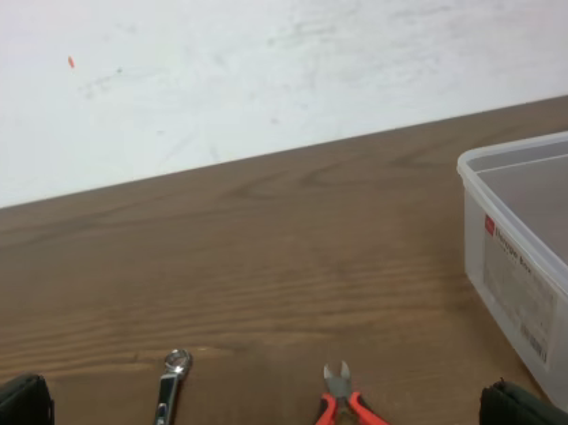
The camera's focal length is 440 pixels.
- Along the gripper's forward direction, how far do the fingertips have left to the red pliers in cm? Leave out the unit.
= 13.7
